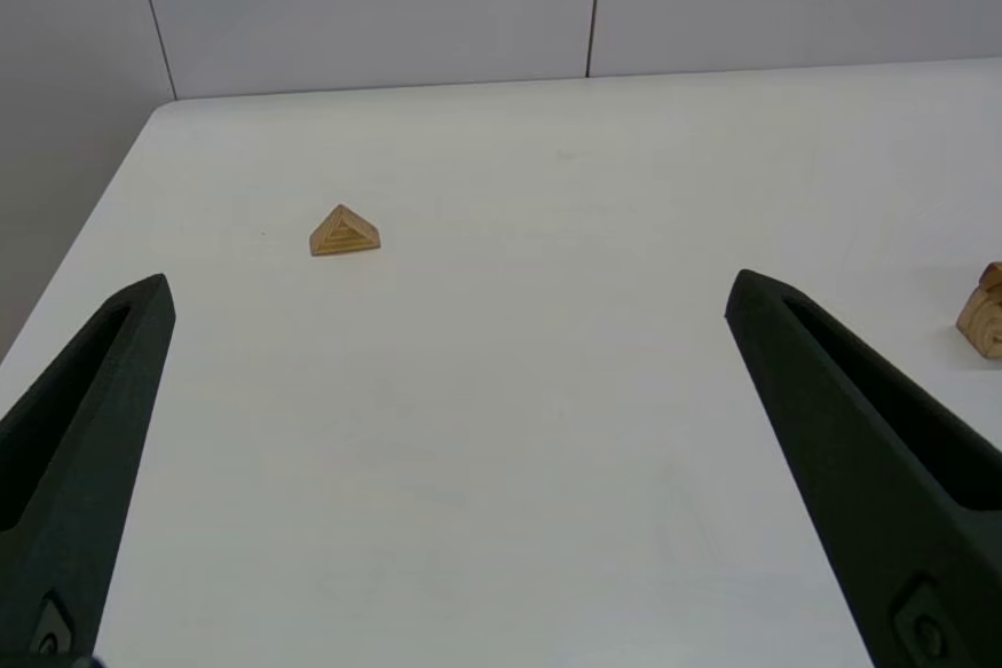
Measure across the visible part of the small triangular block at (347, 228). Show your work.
Actual size ≈ 4.1 cm
Opposite edges: (314, 232), (373, 225)
Size in the image = √((373 - 314)² + (232 - 225)²) = 59 px
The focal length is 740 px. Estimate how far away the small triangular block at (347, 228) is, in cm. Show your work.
Depth = focal length × actual size / size in the image = 740 × 4.1 / 59 = 51.4 cm
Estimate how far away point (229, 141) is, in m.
0.646
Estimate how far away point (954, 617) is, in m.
0.074
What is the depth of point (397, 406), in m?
0.397
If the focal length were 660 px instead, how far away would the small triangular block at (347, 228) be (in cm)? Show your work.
Depth = focal length × actual size / size in the image = 660 × 4.1 / 59 = 45.9 cm
